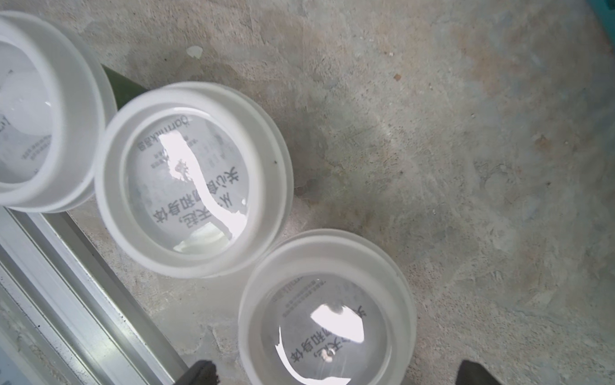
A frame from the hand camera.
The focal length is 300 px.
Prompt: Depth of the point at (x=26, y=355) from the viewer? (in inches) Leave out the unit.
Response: 9.2

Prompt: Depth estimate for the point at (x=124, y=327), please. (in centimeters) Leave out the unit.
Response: 22.0

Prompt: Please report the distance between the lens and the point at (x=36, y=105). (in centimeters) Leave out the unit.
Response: 12.4

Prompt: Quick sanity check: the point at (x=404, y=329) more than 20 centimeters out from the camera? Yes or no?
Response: No

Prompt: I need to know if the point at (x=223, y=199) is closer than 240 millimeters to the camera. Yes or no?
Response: Yes

